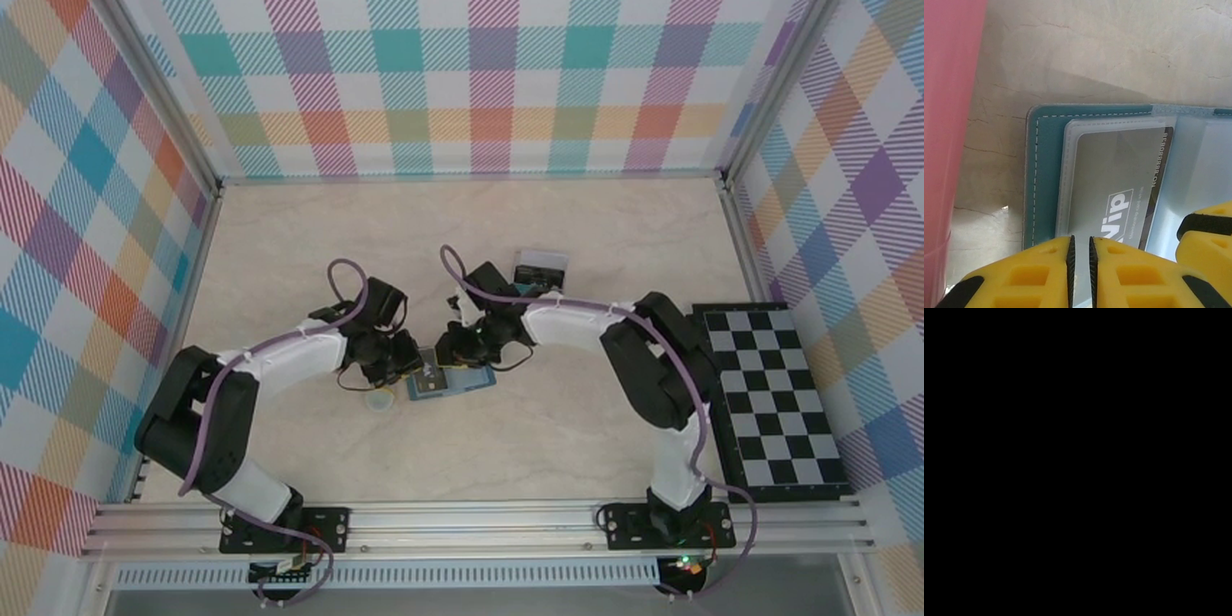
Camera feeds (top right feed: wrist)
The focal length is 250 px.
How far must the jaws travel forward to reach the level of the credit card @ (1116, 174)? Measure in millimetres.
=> 21 mm
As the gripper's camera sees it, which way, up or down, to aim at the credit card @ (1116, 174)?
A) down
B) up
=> B
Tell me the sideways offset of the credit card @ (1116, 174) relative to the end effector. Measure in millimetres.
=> right by 14 mm
